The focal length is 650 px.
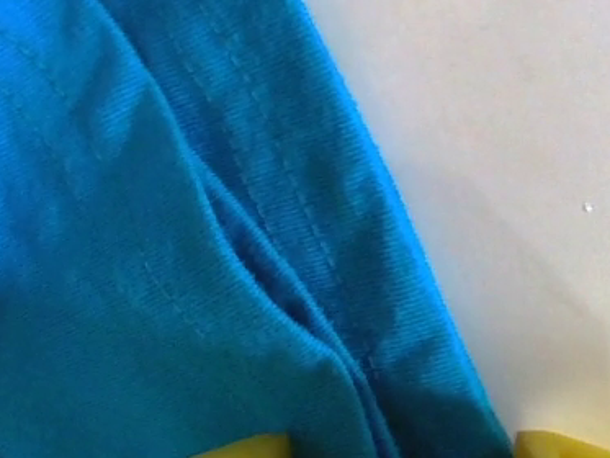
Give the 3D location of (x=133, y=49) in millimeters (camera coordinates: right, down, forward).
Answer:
(-22, -23, 87)

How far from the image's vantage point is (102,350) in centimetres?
9.3

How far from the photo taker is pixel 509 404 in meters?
0.090

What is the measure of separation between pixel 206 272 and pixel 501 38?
49mm

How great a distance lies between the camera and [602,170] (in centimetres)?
7.9

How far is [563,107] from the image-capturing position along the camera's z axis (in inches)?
3.10

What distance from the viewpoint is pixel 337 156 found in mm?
85

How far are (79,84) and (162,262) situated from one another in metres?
0.026

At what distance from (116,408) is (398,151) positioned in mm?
53

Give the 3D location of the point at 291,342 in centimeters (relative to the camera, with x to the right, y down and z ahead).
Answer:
(-0.2, 1.5, 8.6)

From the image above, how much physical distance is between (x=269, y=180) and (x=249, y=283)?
0.014m

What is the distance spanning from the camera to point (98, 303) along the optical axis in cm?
9.4

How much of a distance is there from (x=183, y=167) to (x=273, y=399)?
0.110 feet

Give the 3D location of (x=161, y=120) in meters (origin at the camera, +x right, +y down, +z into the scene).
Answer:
(-0.019, -0.014, 0.088)

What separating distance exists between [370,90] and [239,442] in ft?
0.168

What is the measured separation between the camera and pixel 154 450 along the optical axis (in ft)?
0.305

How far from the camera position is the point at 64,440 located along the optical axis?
0.095 m

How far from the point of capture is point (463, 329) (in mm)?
90
